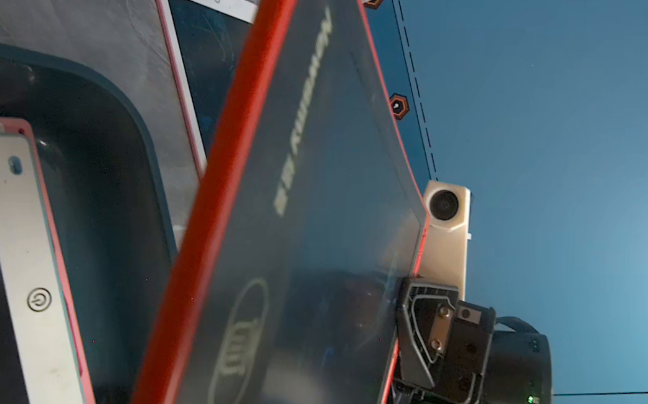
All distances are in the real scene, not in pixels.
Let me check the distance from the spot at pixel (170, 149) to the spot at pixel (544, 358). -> 364mm
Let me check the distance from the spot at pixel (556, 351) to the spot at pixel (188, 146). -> 696mm
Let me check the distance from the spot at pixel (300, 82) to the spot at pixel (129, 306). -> 278mm
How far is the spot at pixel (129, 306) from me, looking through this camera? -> 304mm
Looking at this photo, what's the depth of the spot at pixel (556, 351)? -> 724mm
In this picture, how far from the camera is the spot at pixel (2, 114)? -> 260mm
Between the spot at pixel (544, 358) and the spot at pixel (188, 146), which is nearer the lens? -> The spot at pixel (544, 358)
